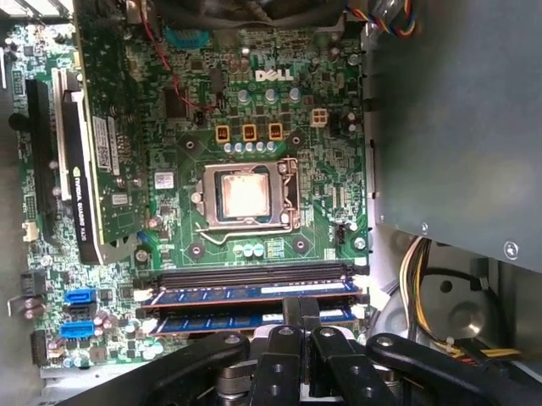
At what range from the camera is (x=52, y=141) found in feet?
0.739

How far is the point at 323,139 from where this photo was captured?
23.9cm

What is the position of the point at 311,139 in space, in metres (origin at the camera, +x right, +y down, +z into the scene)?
(0.028, -0.048, 0.239)

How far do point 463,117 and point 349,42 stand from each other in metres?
0.126

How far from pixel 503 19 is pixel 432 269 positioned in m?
0.187

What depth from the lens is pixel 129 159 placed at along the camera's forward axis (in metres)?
0.204

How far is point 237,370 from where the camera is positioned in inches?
4.16

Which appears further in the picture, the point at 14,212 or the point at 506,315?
the point at 506,315

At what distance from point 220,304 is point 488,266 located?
0.683 feet

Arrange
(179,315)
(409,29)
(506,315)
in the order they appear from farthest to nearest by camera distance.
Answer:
(506,315) → (179,315) → (409,29)

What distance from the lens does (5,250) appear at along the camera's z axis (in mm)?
218

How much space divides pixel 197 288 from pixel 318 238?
9.2cm

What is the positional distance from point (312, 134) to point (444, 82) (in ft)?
0.328

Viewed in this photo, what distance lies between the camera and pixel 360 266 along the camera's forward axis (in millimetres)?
229

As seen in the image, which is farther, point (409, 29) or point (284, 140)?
point (284, 140)

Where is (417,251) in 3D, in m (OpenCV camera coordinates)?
(0.104, 0.032, 0.238)

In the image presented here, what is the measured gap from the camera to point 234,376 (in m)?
0.105

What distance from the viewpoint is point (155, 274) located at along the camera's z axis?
9.42 inches

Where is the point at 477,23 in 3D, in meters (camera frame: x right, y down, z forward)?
(0.080, -0.071, 0.128)

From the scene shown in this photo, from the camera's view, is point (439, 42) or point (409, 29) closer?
point (439, 42)

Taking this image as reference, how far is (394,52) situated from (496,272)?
0.187 meters

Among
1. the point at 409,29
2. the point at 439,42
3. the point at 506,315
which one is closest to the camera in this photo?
the point at 439,42

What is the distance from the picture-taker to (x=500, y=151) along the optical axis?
0.392 ft
